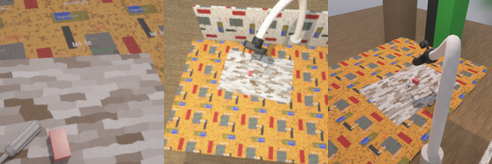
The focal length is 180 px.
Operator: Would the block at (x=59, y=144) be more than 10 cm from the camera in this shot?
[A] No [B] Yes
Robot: B
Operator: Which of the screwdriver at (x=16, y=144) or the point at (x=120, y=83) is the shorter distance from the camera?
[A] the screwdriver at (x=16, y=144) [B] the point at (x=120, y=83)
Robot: A
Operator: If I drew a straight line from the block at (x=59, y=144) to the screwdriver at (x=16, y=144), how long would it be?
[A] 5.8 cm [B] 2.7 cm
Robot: A
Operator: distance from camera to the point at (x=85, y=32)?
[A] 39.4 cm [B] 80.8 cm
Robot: A
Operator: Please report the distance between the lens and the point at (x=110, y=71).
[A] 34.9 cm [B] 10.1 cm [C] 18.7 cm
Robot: A
